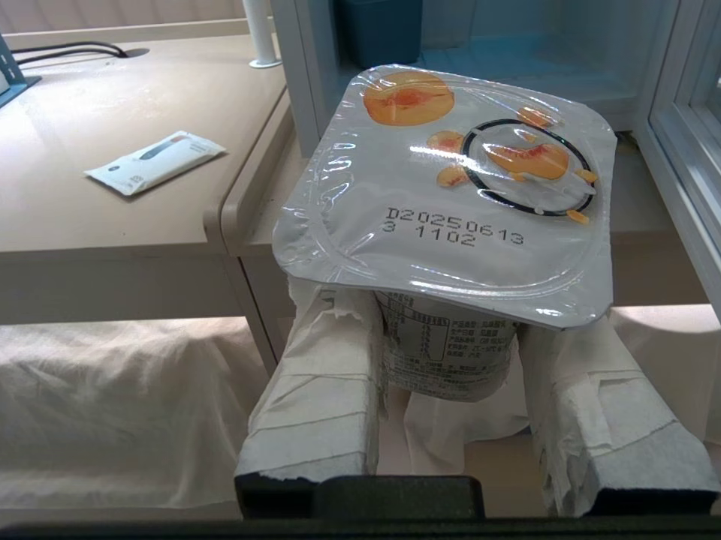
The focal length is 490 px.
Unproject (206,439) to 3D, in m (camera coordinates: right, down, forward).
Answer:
(-0.234, 0.259, 0.771)

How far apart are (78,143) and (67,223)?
198mm

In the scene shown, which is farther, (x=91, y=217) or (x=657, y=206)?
(x=91, y=217)

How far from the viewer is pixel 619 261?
0.421 metres

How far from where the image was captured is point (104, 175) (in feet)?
1.810

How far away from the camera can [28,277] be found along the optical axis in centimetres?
48.9

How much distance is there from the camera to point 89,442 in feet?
2.712

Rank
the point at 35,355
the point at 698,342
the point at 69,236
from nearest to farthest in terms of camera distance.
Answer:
the point at 69,236 < the point at 698,342 < the point at 35,355

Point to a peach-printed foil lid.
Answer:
(447, 194)

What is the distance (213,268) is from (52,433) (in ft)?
1.893

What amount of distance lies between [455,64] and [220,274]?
1.177 feet

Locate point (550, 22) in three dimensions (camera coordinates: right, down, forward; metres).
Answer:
(0.247, -0.320, 0.613)

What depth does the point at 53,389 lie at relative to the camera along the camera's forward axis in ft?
2.629

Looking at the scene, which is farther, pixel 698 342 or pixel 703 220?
pixel 698 342

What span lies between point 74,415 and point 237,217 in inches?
22.73

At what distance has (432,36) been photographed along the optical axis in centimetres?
62.7

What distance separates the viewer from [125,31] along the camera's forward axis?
3.280 ft

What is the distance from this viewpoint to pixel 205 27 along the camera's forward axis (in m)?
0.978
